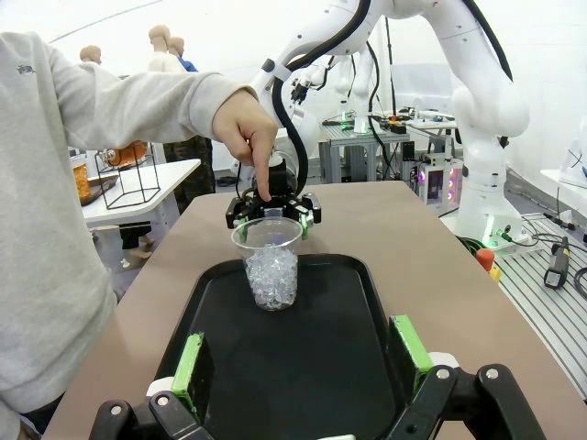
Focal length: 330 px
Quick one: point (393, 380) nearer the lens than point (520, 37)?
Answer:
Yes.
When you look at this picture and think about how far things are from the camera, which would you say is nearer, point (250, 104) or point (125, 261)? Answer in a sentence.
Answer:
It's point (250, 104).
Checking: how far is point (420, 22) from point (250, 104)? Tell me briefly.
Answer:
Looks like 3.92 meters.
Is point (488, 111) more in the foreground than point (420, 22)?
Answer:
Yes.
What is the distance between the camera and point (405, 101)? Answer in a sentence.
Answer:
It's 2.37 meters away.
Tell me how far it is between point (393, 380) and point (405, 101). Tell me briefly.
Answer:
approx 2.47 meters
